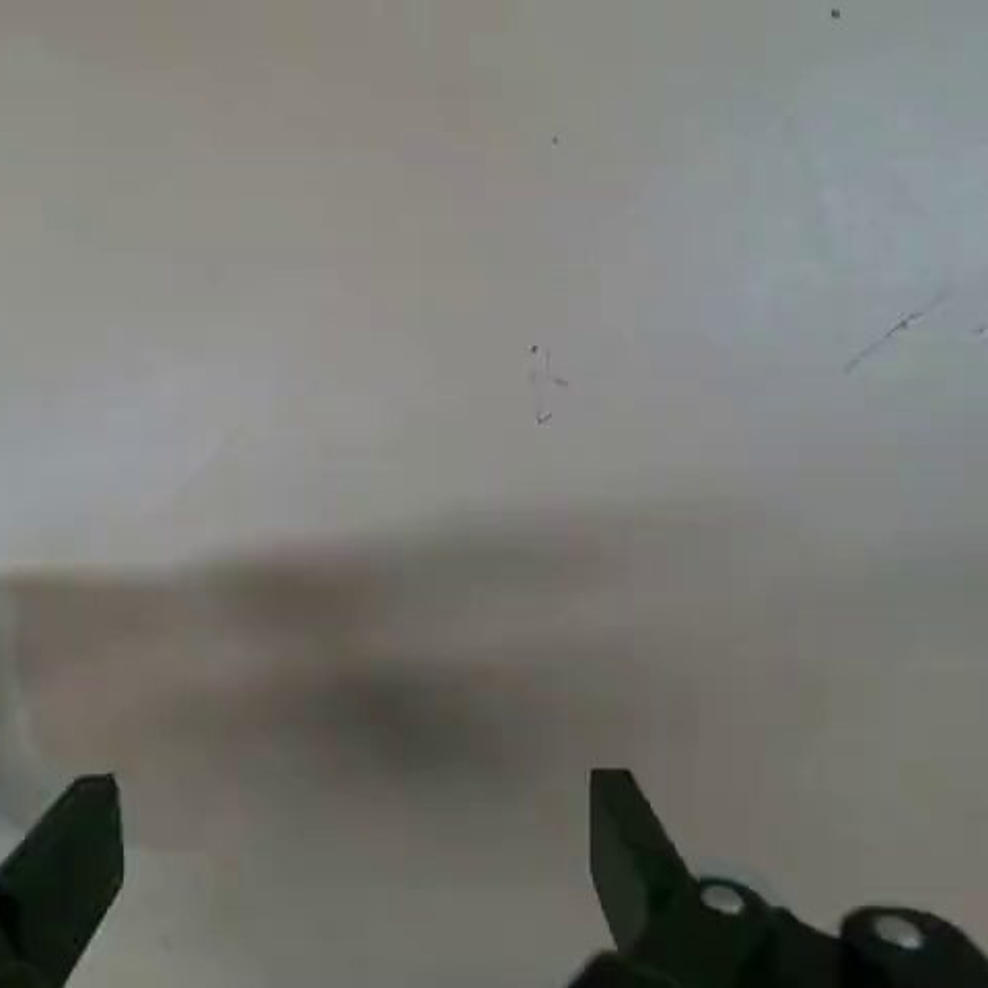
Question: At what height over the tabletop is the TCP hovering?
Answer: About 0.19 m.

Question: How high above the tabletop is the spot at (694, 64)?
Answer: About 0.00 m.

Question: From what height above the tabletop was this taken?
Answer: About 0.33 m.

